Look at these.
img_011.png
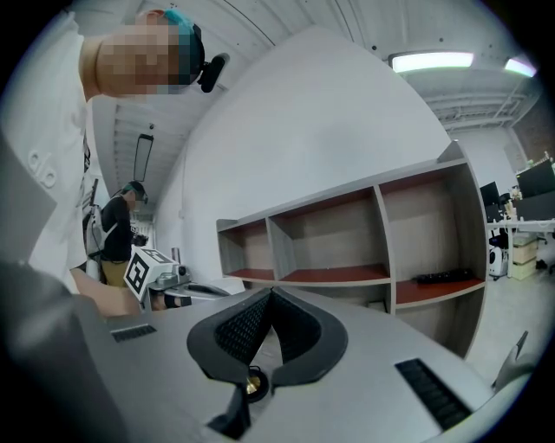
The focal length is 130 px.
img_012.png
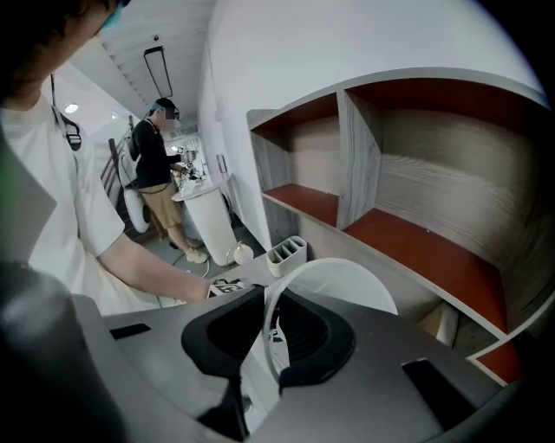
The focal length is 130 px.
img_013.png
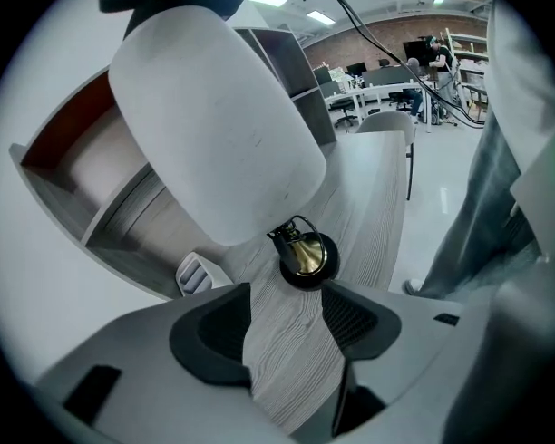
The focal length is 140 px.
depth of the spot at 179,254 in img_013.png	366 mm.
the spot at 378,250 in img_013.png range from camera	247 mm.
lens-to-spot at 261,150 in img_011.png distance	654 mm.
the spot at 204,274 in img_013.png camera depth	330 mm.
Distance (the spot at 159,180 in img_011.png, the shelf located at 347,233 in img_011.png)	3991 mm.
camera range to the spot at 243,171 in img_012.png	1031 mm.
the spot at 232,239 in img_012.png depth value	1276 mm.
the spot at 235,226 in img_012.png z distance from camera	1838 mm.
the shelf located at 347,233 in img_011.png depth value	399 mm.
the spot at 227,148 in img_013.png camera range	71 mm.
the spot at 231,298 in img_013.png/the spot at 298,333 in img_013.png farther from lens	The spot at 298,333 in img_013.png.
